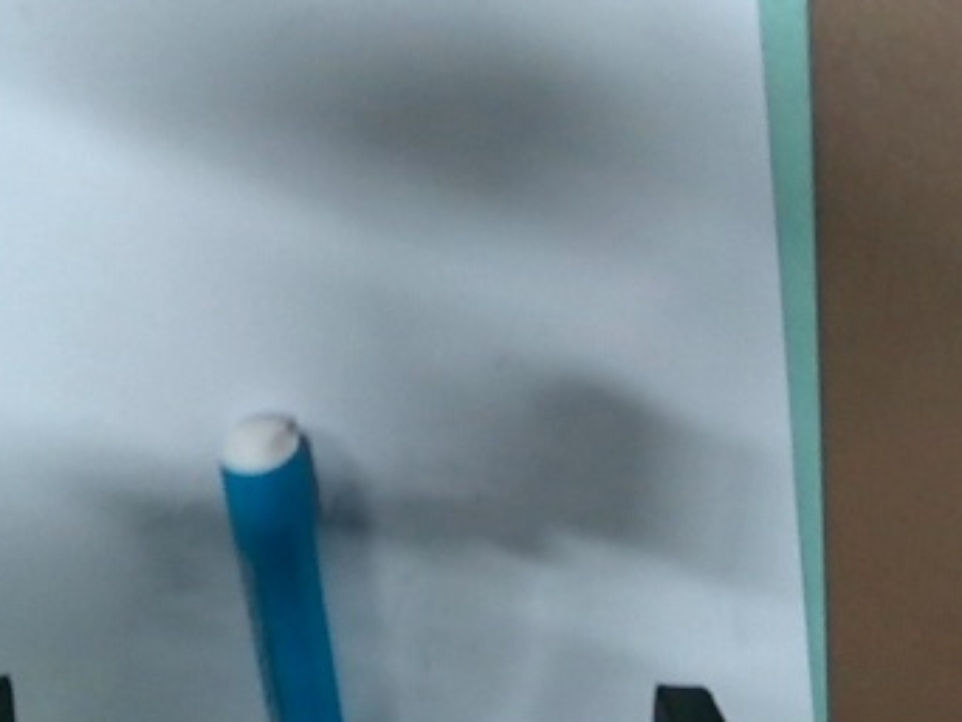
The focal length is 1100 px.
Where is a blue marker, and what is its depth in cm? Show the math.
Pixel: (269, 472)
Edges: (268, 700), (337, 688)
Size in the image = √((337 − 268)² + (700 − 688)²) = 70 px
Real size ≈ 1.4 cm
Depth = focal length × real size ÷ size in the image = 1100 × 1.4 ÷ 70 = 22.0 cm
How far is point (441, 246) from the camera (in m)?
0.199
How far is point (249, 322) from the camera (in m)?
0.206
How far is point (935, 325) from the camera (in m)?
0.199
